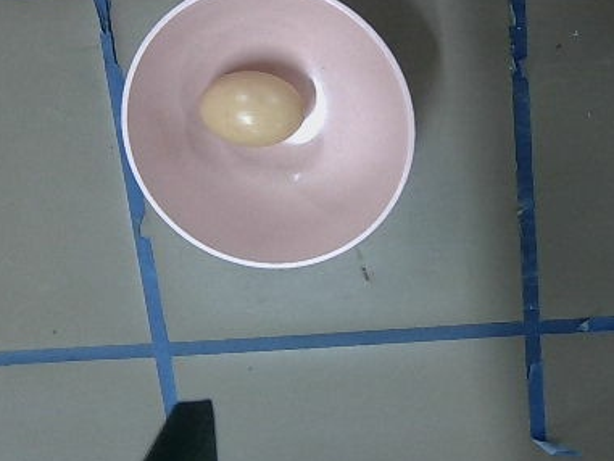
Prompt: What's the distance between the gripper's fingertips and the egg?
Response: 10 in.

